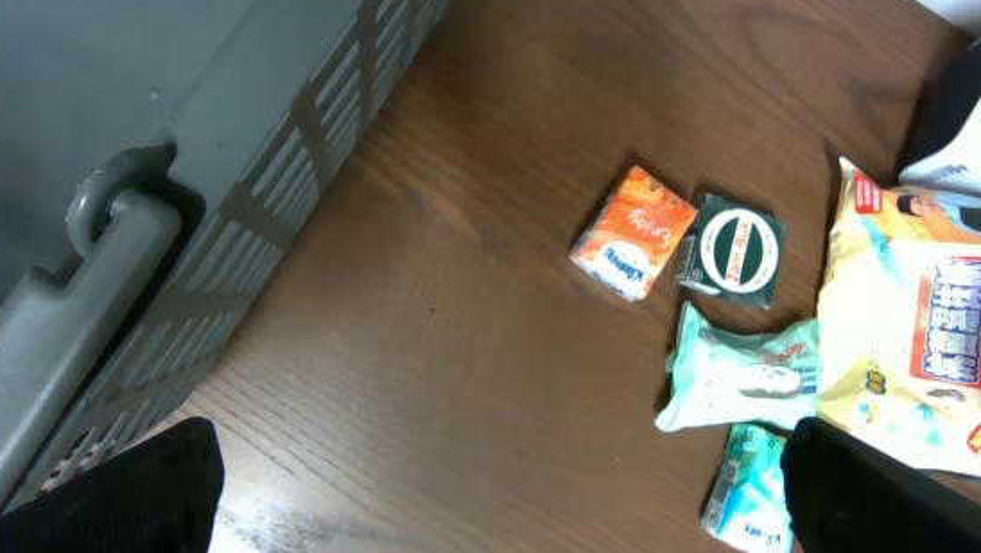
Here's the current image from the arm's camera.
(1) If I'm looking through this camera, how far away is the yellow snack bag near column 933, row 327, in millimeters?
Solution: That's 375 mm.
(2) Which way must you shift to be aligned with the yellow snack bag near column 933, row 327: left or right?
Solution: Looks like right.
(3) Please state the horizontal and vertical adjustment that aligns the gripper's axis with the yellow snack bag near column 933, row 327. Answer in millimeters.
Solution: You'd move 284 mm right and 140 mm down.
